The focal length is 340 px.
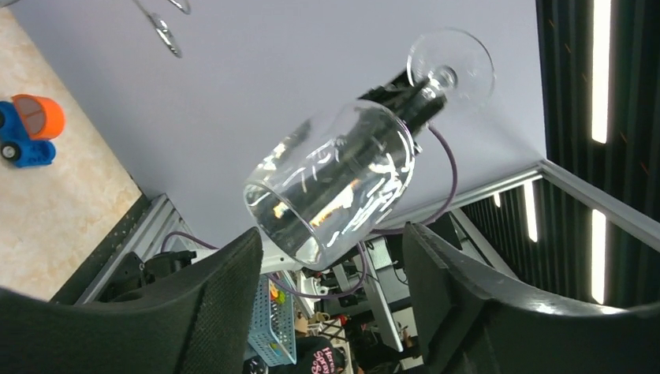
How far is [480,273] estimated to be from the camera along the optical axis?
8.9cm

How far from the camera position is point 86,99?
28.14 inches

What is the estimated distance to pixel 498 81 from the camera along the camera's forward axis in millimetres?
768

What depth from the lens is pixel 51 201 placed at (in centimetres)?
52.8

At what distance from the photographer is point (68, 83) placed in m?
0.686

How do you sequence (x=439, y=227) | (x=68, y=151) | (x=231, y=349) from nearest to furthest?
(x=231, y=349)
(x=68, y=151)
(x=439, y=227)

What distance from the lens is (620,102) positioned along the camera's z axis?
6.272 feet

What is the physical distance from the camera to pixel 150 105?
739 millimetres

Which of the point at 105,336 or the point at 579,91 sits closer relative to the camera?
the point at 105,336

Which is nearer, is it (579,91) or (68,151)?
(68,151)

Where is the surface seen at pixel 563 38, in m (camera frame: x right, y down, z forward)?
(1.530, -0.974, 2.178)

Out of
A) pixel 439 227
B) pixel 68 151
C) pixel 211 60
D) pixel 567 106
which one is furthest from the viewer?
pixel 567 106

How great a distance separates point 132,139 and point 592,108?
8.321ft

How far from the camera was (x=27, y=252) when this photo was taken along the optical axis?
464 mm

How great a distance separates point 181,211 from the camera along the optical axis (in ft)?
2.845

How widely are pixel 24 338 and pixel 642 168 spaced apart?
2648 mm

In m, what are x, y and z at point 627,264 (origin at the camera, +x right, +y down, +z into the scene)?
(2.107, 0.551, 2.344)

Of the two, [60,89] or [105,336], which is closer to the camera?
[105,336]

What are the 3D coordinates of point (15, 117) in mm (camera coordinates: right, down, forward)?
(-441, -97, 481)

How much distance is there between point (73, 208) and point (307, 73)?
19.57 inches

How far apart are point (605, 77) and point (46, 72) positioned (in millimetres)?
2505

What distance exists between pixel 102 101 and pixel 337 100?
50.4cm

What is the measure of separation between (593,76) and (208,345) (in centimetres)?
262.0
